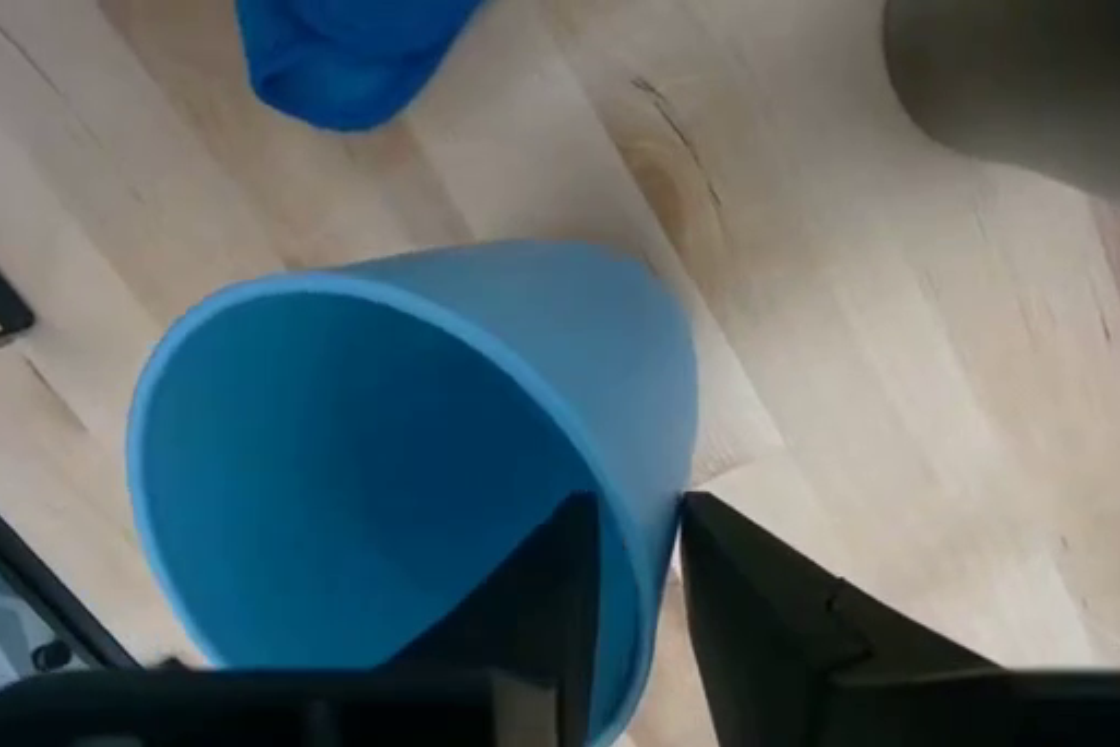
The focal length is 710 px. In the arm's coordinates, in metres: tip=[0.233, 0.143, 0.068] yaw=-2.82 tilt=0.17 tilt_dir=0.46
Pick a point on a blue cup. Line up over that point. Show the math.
Blue cup: pixel (385, 402)
Where the gripper would land: (675, 367)
Gap right in the picture ≈ -0.057 m
Gap up in the picture ≈ 0.002 m
Picture right, in the arm's axes = (cos(yaw), sin(yaw)) = (cos(-2.82), sin(-2.82)) = (-0.949, -0.316)
Picture up, in the arm's axes = (-sin(yaw), cos(yaw)) = (0.316, -0.949)
Move = gap right × picture right + gap up × picture up = -0.057 × (-0.949, -0.316) + 0.002 × (0.316, -0.949) = (0.055, 0.016) m
Goal = tip + move = (0.233, 0.143) + (0.055, 0.016) = (0.288, 0.159) m
Length of the move = √(0.055² + 0.016²) = 0.057 m
Lined up before the move (within 0.02 m)? 0.057 ≥ 0.02, so no
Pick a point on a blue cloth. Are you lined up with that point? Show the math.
Blue cloth: pixel (348, 55)
Where the gripper would land: (675, 367)
Gap right in the picture ≈ -0.078 m
Gap up in the picture ≈ 0.070 m
Picture right, in the arm's axes = (cos(yaw), sin(yaw)) = (cos(-2.82), sin(-2.82)) = (-0.949, -0.316)
Picture up, in the arm's axes = (-sin(yaw), cos(yaw)) = (0.316, -0.949)
Move = gap right × picture right + gap up × picture up = -0.078 × (-0.949, -0.316) + 0.070 × (0.316, -0.949) = (0.096, -0.042) m
Goal = tip + move = (0.233, 0.143) + (0.096, -0.042) = (0.329, 0.101) m
Length of the move = √(0.096² + (-0.042)²) = 0.105 m
Lined up (within 0.02 m)? 0.105 ≥ 0.02, so no
